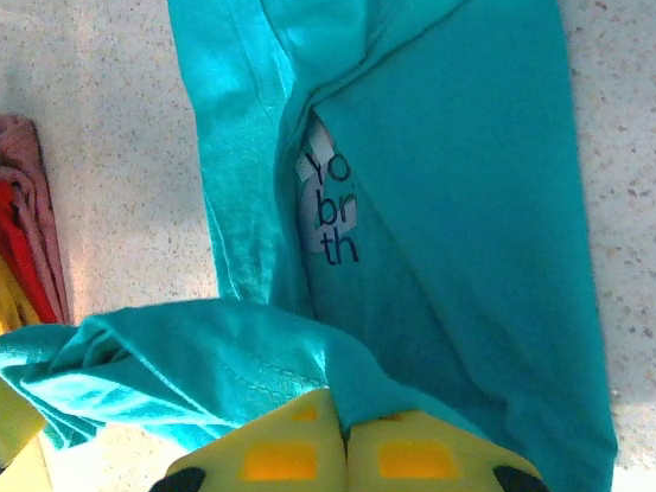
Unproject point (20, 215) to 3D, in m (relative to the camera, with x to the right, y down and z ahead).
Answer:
(-0.272, -0.027, 0.415)

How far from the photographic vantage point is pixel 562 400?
0.17 m

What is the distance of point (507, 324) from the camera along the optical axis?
18.3 centimetres

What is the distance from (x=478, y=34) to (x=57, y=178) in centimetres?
38.9

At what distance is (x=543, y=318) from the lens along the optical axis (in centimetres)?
17.5

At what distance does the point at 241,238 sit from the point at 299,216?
42mm

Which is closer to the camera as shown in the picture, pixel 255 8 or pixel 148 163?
pixel 255 8

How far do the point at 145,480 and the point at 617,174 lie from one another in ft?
1.38

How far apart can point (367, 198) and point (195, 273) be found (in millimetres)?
154

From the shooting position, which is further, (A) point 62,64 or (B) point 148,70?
(A) point 62,64

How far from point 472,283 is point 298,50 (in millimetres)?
130

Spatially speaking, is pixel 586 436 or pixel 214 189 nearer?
pixel 586 436

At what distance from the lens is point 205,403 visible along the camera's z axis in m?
0.12

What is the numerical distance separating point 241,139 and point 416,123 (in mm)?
99

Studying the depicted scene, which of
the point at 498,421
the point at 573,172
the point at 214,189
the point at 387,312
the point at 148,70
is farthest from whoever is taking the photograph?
the point at 148,70

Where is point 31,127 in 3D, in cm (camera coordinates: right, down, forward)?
(-27.3, -10.9, 43.1)

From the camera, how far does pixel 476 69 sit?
0.18 meters

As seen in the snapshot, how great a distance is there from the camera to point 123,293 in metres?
0.38

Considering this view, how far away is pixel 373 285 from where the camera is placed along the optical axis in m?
0.22

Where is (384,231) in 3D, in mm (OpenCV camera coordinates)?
(26, -7, 214)

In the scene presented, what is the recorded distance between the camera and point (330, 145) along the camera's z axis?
0.758 feet

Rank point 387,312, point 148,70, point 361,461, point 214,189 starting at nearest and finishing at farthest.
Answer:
point 361,461 → point 387,312 → point 214,189 → point 148,70

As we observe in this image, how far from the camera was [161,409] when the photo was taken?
5.19 inches
